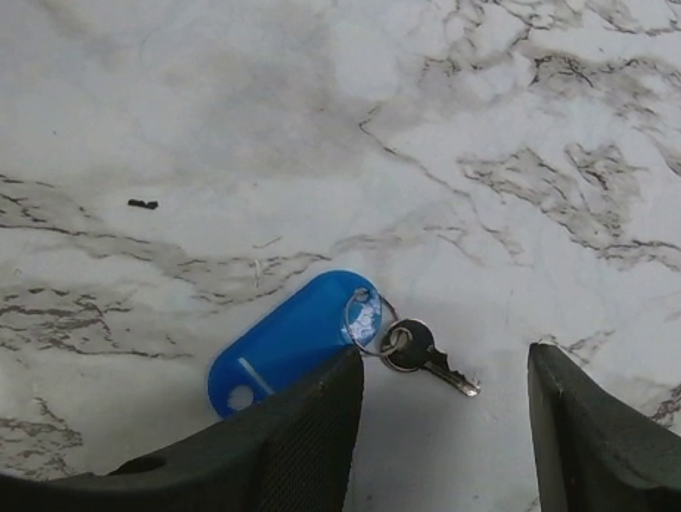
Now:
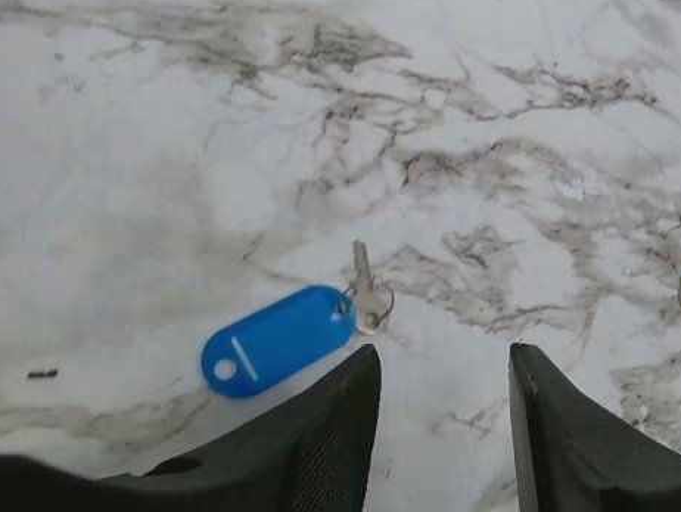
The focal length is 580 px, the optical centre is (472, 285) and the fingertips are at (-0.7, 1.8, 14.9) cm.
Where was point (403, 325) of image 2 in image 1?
[513, 231]
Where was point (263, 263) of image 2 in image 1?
[377, 135]
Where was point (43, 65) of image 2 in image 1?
out of view
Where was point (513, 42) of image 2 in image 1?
out of view
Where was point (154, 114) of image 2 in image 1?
out of view
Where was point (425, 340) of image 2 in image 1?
[534, 251]
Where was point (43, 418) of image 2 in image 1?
[138, 249]
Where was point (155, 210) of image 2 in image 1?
[275, 56]
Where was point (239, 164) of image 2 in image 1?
[366, 26]
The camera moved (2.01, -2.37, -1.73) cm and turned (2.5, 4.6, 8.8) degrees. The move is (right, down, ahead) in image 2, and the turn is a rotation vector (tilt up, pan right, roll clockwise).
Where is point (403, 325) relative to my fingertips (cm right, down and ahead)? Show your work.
Match in image 1: (513, 231)
Lens distortion: small
Corrected for the turn = (513, 231) rotated by (-2.5, -4.6, -8.8) degrees = (460, 254)
Parallax in y = 254 - 325 = -71 px
Pixels from centre = 254 - 285 = -31 px
Depth = (focal length * move down - pixels from centre * move ahead) / parallax = (580 * (-2.37) - (-31) * (-1.73)) / (-71) = (-1374.6 - 53.63) / (-71) = -1428.23 / (-71) = 20.1 cm
Right of the camera = (x - centre x) * depth / focal length = (403 - 472) * 20.1 / 580 = -2.4 cm
Down from the camera = (y - centre y) * depth / focal length = (325 - 285) * 20.1 / 580 = 1.4 cm
Offset = (right, down, depth) - fingertips = (-2.4, 1.4, 20.1) - (-0.7, 1.8, 14.9) = (-1.7, -0.4, 5.2) cm
Between the fingers? no
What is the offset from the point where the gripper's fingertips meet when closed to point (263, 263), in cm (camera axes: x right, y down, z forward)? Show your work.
Match in image 1: (377, 135)
Lens distortion: small
Corrected for the turn = (377, 135) rotated by (-2.5, -4.6, -8.8) degrees = (310, 179)
Parallax in y = 179 - 263 = -84 px
Pixels from centre = 179 - 285 = -106 px
Depth = (focal length * move down - pixels from centre * move ahead) / parallax = (580 * (-2.37) - (-106) * (-1.73)) / (-84) = (-1374.6 - 183.38) / (-84) = -1557.98 / (-84) = 18.5 cm
Right of the camera = (x - centre x) * depth / focal length = (263 - 472) * 18.5 / 580 = -6.7 cm
Down from the camera = (y - centre y) * depth / focal length = (263 - 285) * 18.5 / 580 = -0.7 cm
Offset = (right, down, depth) - fingertips = (-6.7, -0.7, 18.5) - (-0.7, 1.8, 14.9) = (-6.0, -2.5, 3.6) cm
Between the fingers? no
